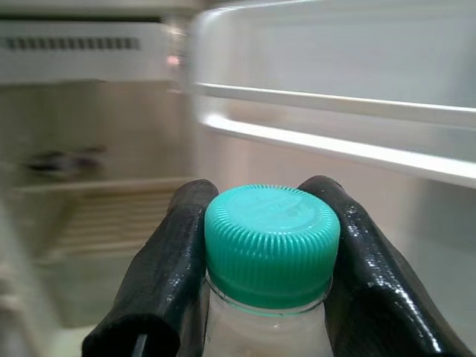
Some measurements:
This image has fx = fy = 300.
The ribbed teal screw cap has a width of 28 mm.
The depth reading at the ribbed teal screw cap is 60 mm.
